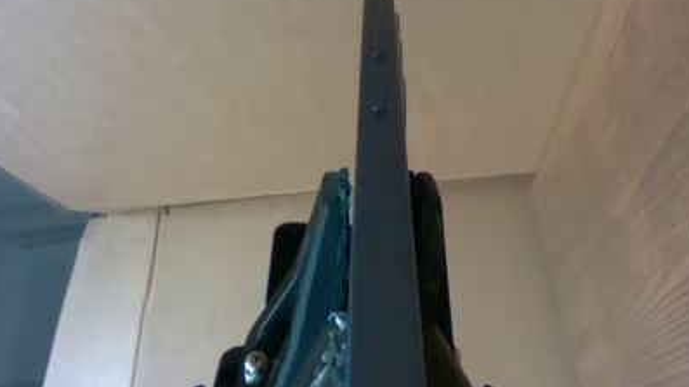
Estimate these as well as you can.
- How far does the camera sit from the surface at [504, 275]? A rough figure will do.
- 92 centimetres
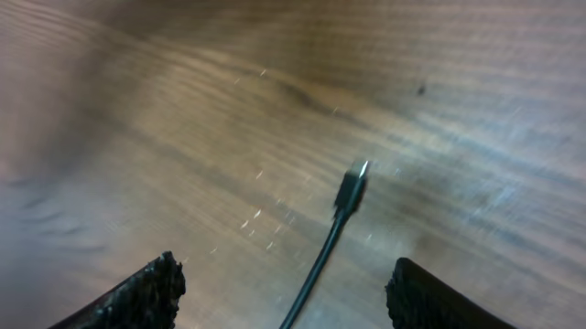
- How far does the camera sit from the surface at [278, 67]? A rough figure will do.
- 19 centimetres
